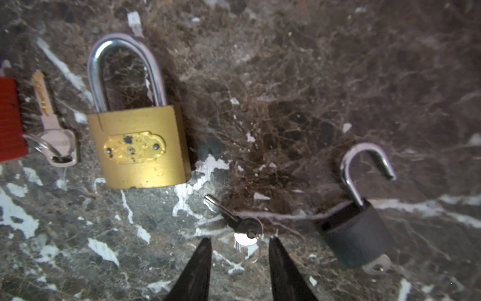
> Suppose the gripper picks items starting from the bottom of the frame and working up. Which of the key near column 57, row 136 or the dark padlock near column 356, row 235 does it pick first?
the dark padlock
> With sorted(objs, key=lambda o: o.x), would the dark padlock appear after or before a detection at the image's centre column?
after
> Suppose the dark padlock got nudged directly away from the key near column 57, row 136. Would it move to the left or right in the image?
right
